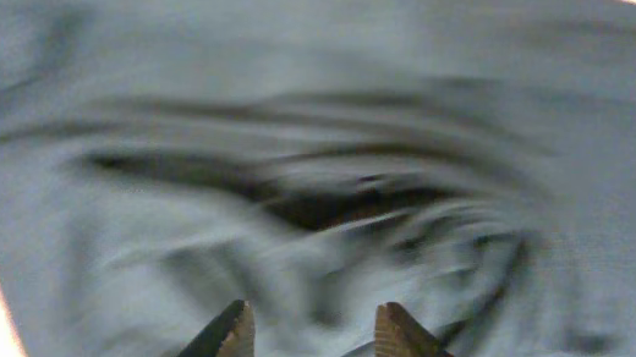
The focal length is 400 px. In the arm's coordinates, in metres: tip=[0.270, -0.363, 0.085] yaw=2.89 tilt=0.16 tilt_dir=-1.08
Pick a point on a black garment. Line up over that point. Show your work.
Black garment: at (318, 137)
Spot straight below the gripper: (336, 190)
Offset right in the image ≈ -0.008 m
Offset up in the image ≈ 0.024 m
Image right, in the arm's axes = (cos(yaw), sin(yaw)) = (cos(2.89), sin(2.89)) = (-0.969, 0.249)
Image up, in the arm's axes = (-sin(yaw), cos(yaw)) = (-0.249, -0.969)
Move = offset right * image right + offset up * image up = -0.008 * (-0.969, 0.249) + 0.024 * (-0.249, -0.969) = (0.002, -0.025) m
Goal = tip + move = (0.270, -0.363) + (0.002, -0.025) = (0.272, -0.388) m
Length of the move = sqrt(0.002^2 + (-0.025)^2) = 0.025 m
Lined up before moving (within 0.02 m)? 0.025 >= 0.02, so no
